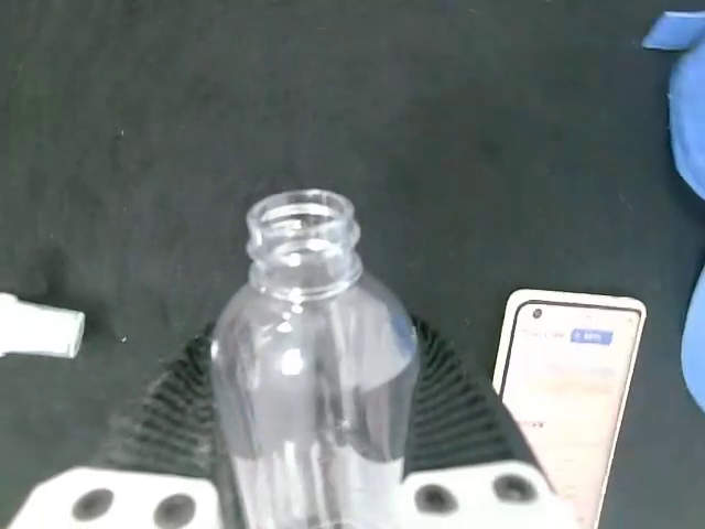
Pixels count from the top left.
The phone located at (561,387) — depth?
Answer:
0.254 m
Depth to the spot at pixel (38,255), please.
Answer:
0.193 m
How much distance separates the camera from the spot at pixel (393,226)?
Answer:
0.222 m
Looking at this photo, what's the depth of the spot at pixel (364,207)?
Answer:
0.218 m
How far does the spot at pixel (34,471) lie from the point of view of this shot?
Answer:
0.203 m
